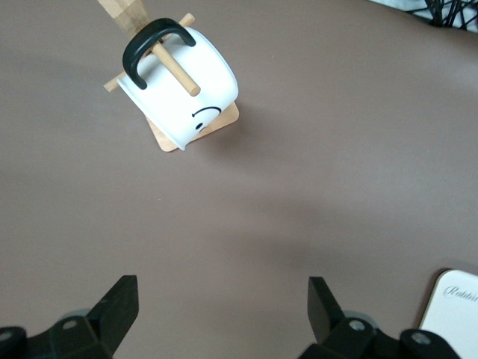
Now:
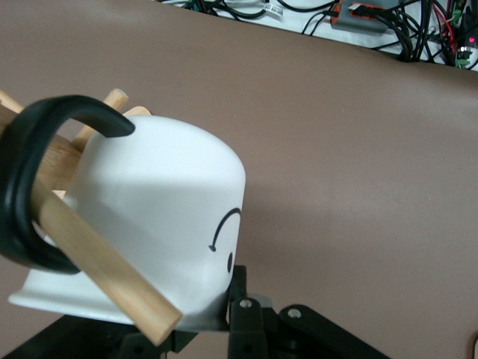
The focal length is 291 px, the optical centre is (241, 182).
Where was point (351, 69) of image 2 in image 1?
[380, 29]
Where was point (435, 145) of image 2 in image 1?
[445, 106]
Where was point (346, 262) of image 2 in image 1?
[341, 187]
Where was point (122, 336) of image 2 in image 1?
on the gripper
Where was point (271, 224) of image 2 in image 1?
[286, 144]
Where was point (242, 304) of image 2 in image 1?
on the gripper
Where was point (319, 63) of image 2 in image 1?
[352, 20]
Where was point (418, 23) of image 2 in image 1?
out of view
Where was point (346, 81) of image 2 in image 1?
[373, 39]
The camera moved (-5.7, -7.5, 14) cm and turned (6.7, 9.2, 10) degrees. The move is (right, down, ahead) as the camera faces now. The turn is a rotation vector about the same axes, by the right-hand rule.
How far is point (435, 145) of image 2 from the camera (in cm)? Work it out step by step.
In image 1: (445, 106)
Lens distortion: small
Corrected for the turn = (445, 106) rotated by (-6.7, -9.2, -10) degrees = (367, 120)
Disparity in x = 367 - 435 = -68 px
Pixels from centre = 367 - 241 = 126 px
Depth = (focal length * move right - pixels from centre * move ahead) / disparity = (291 * (-5.7) - 126 * 14) / (-68) = (-1658.7 - 1764) / (-68) = -3422.7 / (-68) = 50.3 cm
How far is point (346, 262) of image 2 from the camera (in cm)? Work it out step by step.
In image 1: (341, 187)
Lens distortion: small
Corrected for the turn = (341, 187) rotated by (-6.7, -9.2, -10) degrees = (294, 207)
Disparity in y = 207 - 262 = -55 px
Pixels from centre = 207 - 182 = 25 px
Depth = (focal length * move down - pixels from centre * move ahead) / disparity = (291 * (-7.5) - 25 * 14) / (-55) = (-2182.5 - 350) / (-55) = -2532.5 / (-55) = 46.0 cm
